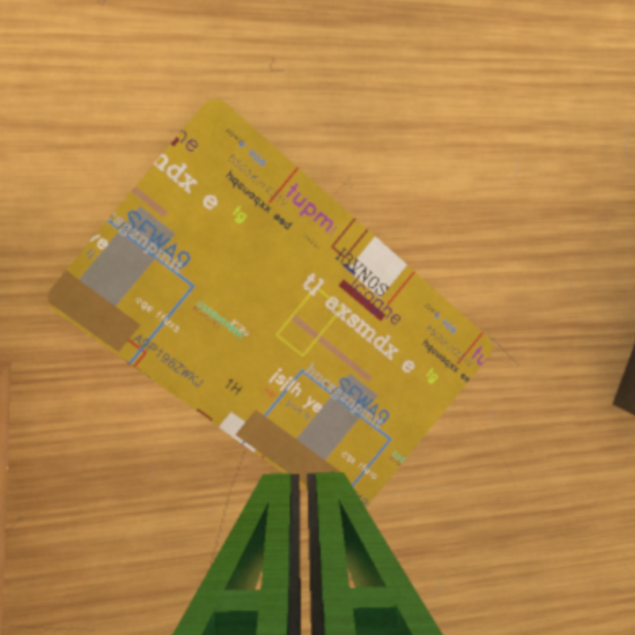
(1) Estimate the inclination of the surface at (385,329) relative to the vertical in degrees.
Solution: 90
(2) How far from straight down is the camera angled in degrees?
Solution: 18
